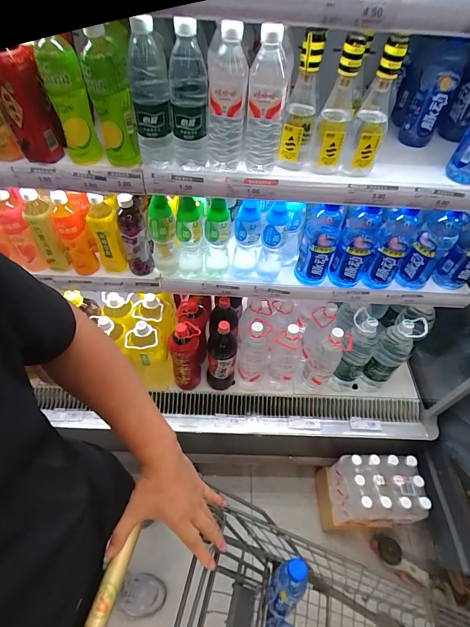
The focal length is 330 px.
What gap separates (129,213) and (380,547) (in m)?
1.425

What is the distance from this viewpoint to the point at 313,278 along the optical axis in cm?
89.1

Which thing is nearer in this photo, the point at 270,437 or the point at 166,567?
the point at 270,437

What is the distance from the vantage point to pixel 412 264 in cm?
86.8

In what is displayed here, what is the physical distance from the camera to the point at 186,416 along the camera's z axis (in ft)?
3.578

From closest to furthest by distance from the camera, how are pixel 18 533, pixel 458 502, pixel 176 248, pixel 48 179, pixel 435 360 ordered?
pixel 18 533, pixel 48 179, pixel 176 248, pixel 458 502, pixel 435 360

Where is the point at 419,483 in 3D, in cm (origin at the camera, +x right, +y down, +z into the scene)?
(58.5, 53.9, 105.6)

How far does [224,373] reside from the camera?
41.34 inches

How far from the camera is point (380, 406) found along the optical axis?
45.03 inches

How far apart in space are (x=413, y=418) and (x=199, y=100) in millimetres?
1122

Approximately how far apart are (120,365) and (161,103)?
0.465 metres

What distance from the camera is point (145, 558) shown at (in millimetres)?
1297

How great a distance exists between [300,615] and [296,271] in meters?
0.865

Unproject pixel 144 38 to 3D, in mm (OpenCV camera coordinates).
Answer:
(-141, -427, 518)

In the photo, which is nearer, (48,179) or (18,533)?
(18,533)

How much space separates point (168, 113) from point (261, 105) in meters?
0.166

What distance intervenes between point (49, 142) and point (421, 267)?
2.915 feet

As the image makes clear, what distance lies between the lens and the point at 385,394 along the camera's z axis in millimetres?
1145

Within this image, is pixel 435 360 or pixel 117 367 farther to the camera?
pixel 435 360

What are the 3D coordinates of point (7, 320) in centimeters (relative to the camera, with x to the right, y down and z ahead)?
(-21.2, 0.6, 31.0)

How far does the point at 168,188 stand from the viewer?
668 mm

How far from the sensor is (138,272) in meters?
0.892

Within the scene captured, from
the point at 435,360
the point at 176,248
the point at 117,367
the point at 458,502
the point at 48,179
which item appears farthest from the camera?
the point at 435,360
